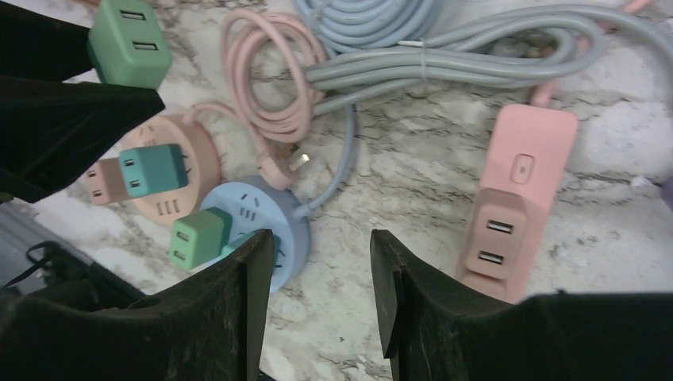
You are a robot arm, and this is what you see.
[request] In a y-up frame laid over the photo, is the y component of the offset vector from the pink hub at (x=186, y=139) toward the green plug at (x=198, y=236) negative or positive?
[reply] Negative
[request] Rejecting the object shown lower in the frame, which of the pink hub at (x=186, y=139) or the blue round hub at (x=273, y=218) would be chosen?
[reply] The pink hub
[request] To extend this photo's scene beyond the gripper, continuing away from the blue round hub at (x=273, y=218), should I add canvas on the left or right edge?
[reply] Right
